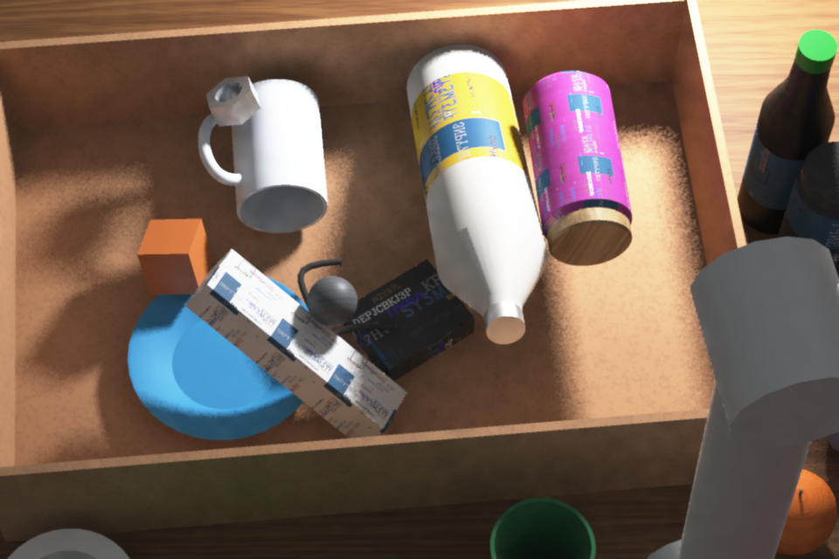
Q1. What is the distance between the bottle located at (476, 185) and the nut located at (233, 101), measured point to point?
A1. 0.23 metres

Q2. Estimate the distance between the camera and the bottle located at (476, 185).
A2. 1.63 metres

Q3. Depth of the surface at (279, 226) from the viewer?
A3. 1.77 metres

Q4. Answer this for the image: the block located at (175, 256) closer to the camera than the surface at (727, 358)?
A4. No

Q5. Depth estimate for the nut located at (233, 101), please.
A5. 1.71 metres

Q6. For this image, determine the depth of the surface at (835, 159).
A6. 1.65 metres

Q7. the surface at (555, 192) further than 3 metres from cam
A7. No

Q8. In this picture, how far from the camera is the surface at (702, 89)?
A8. 1.72 metres

